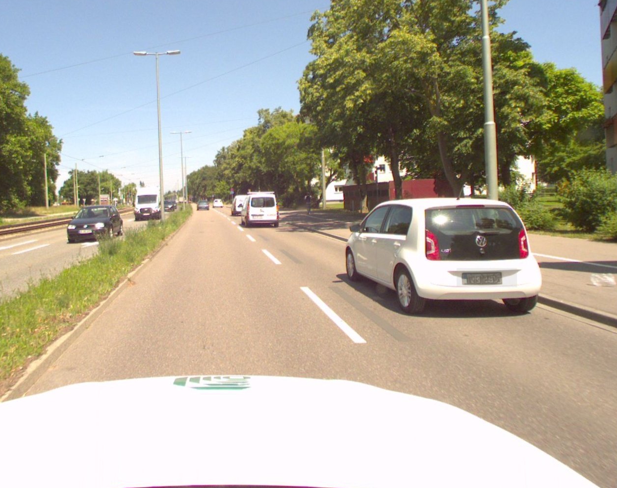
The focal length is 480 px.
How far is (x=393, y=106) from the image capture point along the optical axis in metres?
24.3

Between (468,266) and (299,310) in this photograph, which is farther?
(299,310)

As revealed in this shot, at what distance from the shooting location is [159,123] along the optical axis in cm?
2198

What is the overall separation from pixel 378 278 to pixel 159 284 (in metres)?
3.79

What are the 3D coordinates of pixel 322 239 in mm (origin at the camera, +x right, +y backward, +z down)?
(302, -17592, -172)

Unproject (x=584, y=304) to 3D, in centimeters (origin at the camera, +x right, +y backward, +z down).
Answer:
(334, -704, 70)

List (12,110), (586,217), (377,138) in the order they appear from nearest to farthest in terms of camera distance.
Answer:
(586,217) → (377,138) → (12,110)

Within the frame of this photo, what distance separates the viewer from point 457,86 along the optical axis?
21537 mm

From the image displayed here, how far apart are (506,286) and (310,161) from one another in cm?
3998

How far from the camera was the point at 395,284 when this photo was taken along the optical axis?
6.96m

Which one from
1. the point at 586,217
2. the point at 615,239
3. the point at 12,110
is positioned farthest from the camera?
the point at 12,110

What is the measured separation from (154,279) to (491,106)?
14165mm

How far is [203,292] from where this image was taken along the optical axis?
25.4ft

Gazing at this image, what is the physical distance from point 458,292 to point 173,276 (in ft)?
18.5

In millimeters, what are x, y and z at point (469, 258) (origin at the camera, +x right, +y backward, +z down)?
(1694, -5860, 131)

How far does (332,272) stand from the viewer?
1000 cm

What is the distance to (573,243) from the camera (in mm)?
13079

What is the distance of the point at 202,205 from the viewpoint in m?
63.6

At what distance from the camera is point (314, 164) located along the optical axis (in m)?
47.1

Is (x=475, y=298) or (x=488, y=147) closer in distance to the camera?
(x=475, y=298)

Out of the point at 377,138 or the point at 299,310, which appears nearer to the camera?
the point at 299,310

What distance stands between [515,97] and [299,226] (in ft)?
36.2

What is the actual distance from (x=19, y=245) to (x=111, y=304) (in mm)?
13981
